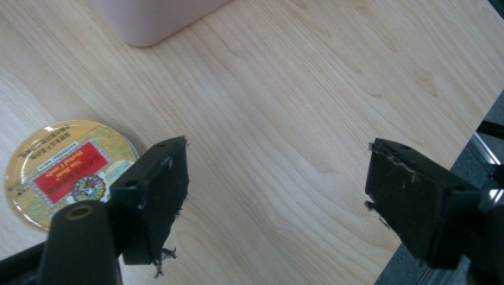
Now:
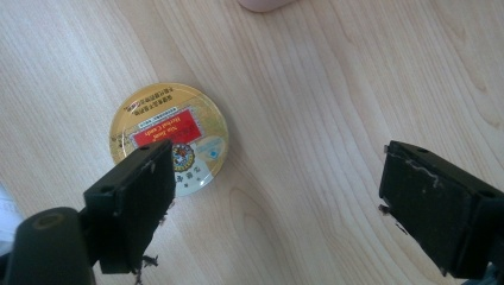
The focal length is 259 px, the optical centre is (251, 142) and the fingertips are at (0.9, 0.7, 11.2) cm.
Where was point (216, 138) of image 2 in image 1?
[124, 161]
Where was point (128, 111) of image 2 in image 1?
[23, 157]
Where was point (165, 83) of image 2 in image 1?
[60, 122]
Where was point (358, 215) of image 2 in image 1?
[291, 204]
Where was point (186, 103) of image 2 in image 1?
[85, 136]
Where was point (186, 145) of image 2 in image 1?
[93, 176]
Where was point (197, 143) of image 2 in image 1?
[105, 170]
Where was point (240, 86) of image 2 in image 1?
[144, 113]
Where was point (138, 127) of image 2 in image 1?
[37, 170]
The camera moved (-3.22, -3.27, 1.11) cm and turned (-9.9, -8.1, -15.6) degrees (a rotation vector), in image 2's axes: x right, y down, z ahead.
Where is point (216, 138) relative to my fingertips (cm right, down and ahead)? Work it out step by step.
In image 1: (124, 161)
Lens distortion: small
Without the rotation = (124, 161) rotated by (9.9, 8.1, 15.6) degrees = (171, 88)
Shift in y = 88 - 138 = -50 px
Pixels from centre = 88 - 142 = -54 px
Depth = (focal length * move down - pixels from centre * move ahead) / shift = (259 * (-3.27) - (-54) * 1.11) / (-50) = (-846.93 - (-59.94)) / (-50) = -786.99 / (-50) = 15.7 cm
Right of the camera = (x - centre x) * depth / focal length = (216 - 251) * 15.7 / 259 = -2.1 cm
Down from the camera = (y - centre y) * depth / focal length = (138 - 142) * 15.7 / 259 = -0.2 cm
From the fingertips = (right, down, depth) - fingertips = (-2.1, -0.2, 15.7) - (0.9, 0.7, 11.2) = (-3.0, -0.9, 4.5) cm
Between the fingers? no
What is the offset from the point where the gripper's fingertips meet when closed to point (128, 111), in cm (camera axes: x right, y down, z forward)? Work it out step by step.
In image 1: (23, 157)
Lens distortion: small
Without the rotation = (23, 157) rotated by (9.9, 8.1, 15.6) degrees = (86, 61)
Shift in y = 61 - 111 = -50 px
Pixels from centre = 61 - 142 = -81 px
Depth = (focal length * move down - pixels from centre * move ahead) / shift = (259 * (-3.27) - (-81) * 1.11) / (-50) = (-846.93 - (-89.91)) / (-50) = -757.02 / (-50) = 15.1 cm
Right of the camera = (x - centre x) * depth / focal length = (128 - 251) * 15.1 / 259 = -7.2 cm
Down from the camera = (y - centre y) * depth / focal length = (111 - 142) * 15.1 / 259 = -1.8 cm
From the fingertips = (right, down, depth) - fingertips = (-7.2, -1.8, 15.1) - (0.9, 0.7, 11.2) = (-8.1, -2.5, 3.9) cm
Between the fingers? no
